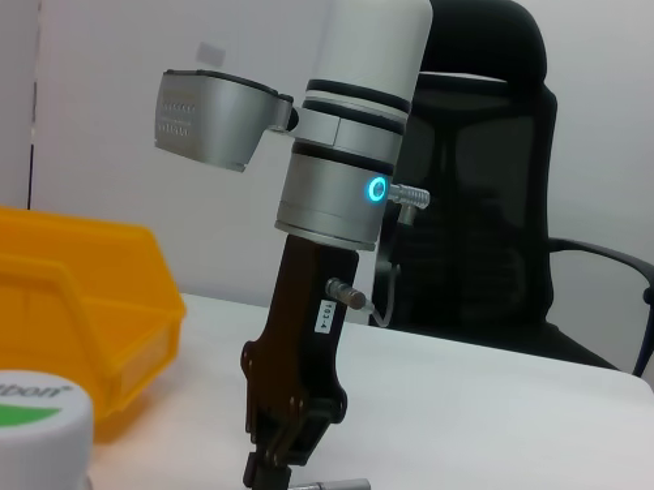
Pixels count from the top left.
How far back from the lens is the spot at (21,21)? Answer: 31.8 inches
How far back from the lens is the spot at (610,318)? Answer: 97.0 inches
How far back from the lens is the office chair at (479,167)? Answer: 72.8 inches
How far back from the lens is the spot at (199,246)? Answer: 34.2 inches
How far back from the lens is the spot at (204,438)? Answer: 20.9 inches
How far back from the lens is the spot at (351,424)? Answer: 22.8 inches
